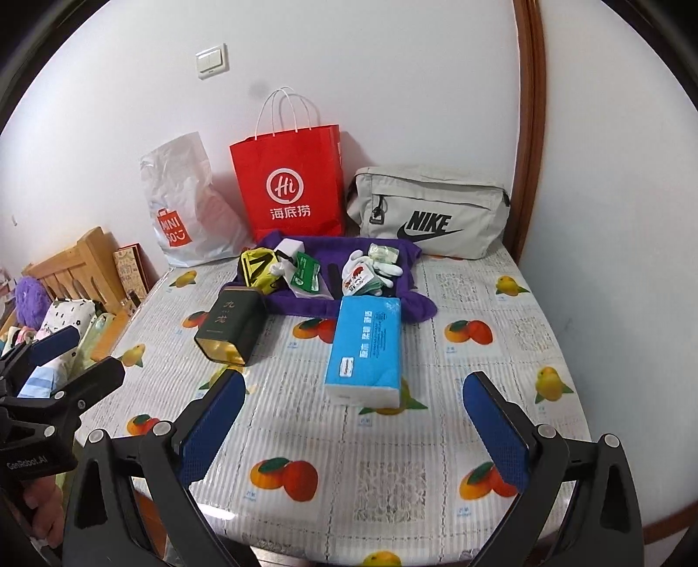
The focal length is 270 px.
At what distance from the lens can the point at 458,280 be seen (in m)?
0.508

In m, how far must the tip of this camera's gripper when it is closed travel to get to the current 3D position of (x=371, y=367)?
0.186

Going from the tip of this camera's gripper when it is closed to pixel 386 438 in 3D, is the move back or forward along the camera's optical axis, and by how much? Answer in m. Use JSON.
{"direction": "forward", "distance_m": 0.163}

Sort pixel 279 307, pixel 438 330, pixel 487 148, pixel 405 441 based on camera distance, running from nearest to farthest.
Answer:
1. pixel 405 441
2. pixel 438 330
3. pixel 279 307
4. pixel 487 148

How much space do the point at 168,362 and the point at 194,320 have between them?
10.7cm

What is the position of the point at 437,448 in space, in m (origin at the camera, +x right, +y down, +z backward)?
(0.100, 0.183, -0.275)

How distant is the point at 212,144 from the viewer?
0.564 metres

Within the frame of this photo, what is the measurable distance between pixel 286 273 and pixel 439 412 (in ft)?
1.157

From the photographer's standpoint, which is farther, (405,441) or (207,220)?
(207,220)

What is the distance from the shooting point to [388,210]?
54.7 cm

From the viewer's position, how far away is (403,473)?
0.256 metres

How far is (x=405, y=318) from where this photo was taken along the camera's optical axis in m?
0.429

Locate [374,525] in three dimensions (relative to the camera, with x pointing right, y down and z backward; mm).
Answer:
(20, 245, -209)

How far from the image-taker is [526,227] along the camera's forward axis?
646 millimetres

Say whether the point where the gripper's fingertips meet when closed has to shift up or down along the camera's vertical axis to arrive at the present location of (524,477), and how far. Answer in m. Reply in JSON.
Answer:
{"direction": "down", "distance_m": 0.019}

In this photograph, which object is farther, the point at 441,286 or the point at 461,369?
the point at 441,286

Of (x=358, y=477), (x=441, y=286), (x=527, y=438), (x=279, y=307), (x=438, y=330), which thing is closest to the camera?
(x=527, y=438)

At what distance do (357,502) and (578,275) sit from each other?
608 millimetres

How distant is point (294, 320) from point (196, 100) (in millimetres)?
644

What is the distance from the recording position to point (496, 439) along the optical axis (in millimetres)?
78

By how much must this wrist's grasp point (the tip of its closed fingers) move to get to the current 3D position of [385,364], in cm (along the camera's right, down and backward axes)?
(3.5, 4.4, -18.1)

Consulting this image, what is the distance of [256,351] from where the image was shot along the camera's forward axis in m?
0.408

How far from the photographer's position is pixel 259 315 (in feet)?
1.392

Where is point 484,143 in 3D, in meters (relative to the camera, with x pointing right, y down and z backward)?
(0.341, -0.402, -0.563)

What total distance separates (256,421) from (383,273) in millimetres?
338

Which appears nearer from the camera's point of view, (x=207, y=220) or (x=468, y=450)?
(x=468, y=450)

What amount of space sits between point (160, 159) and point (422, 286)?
0.604 m
